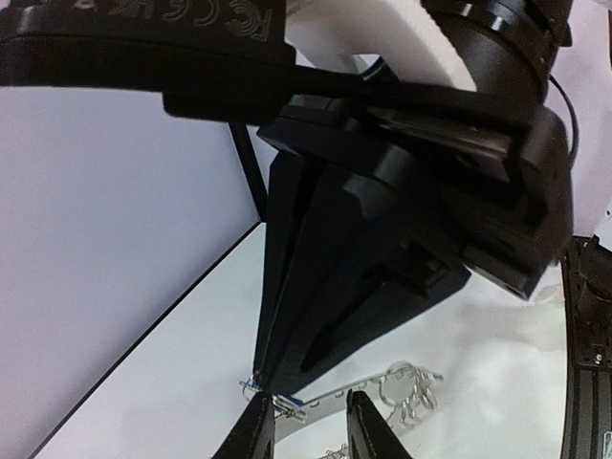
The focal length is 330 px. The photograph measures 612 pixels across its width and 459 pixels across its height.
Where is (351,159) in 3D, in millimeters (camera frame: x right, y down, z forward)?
(12, -17, 74)

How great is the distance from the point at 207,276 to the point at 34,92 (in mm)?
519

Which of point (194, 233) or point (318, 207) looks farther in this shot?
point (194, 233)

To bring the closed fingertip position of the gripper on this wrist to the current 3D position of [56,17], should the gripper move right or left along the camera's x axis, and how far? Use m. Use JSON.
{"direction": "left", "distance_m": 0.036}

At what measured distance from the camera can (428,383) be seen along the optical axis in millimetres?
372

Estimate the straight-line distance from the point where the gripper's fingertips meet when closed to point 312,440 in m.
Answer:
0.334

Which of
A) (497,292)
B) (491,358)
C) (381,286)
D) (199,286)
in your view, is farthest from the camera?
(199,286)

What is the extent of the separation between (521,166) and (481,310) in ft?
1.613

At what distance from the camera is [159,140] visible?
611 millimetres

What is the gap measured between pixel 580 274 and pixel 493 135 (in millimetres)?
590

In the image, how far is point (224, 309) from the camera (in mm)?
608

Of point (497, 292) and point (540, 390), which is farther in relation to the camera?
point (497, 292)

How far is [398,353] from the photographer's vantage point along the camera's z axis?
435mm

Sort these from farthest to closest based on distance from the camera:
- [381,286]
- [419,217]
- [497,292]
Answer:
[497,292] → [381,286] → [419,217]

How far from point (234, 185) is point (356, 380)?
0.557 metres

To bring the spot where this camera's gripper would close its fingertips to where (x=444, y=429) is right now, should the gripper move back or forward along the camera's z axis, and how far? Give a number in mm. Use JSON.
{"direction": "forward", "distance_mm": 226}

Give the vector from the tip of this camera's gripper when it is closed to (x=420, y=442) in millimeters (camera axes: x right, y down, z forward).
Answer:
(140, 195, 222)

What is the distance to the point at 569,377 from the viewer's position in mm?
303

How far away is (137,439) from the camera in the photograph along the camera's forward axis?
0.386m

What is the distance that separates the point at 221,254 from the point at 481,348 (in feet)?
1.997

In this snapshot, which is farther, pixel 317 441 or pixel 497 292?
pixel 497 292

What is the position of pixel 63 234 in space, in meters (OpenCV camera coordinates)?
(-0.403, 0.007, 0.463)

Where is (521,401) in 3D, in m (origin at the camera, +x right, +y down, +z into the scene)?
(0.280, 0.214, 0.309)

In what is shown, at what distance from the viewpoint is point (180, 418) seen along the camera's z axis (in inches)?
16.27

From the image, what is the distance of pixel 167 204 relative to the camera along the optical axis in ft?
2.123

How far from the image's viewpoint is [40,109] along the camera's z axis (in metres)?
0.397

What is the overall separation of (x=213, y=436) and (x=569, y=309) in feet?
1.841
